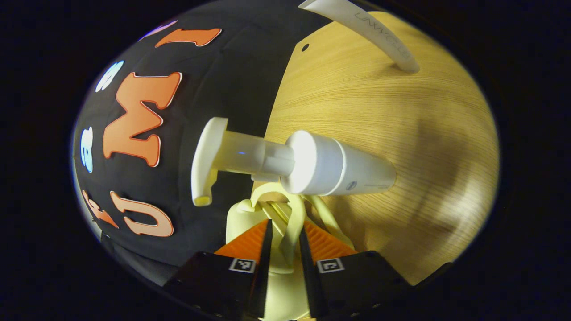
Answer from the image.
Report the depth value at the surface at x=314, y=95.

Its depth is about 0.36 meters.

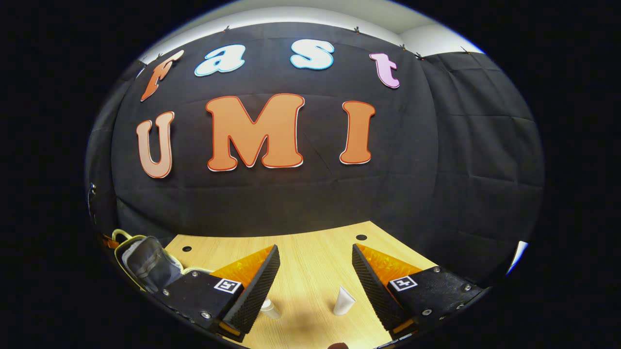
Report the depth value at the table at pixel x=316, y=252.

Its depth is about 0.56 meters.

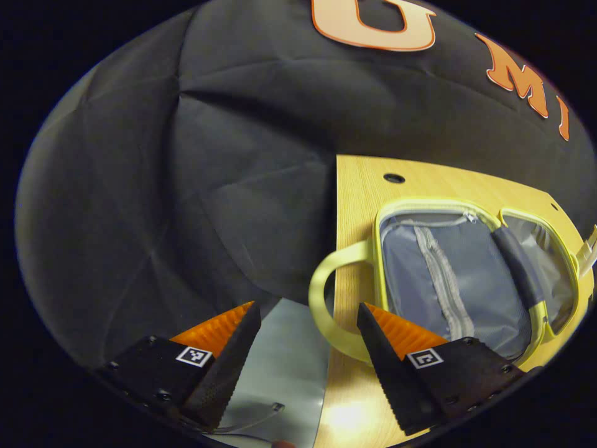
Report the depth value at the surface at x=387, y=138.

Its depth is about 0.48 meters.

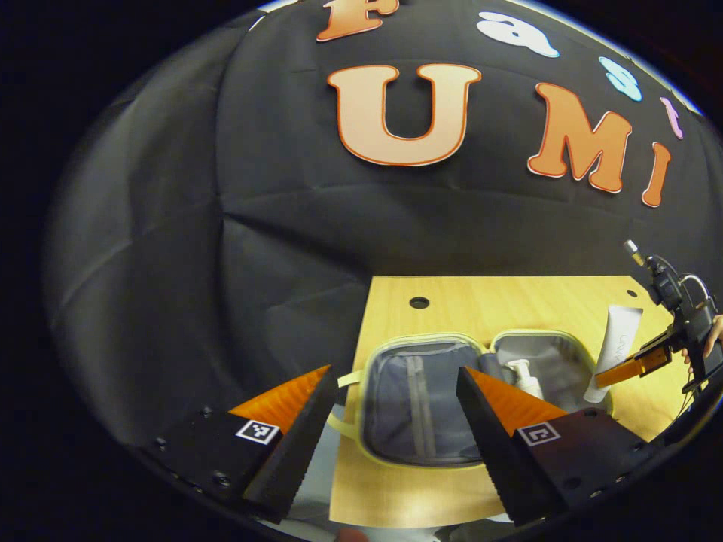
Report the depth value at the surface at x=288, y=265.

Its depth is about 0.73 meters.

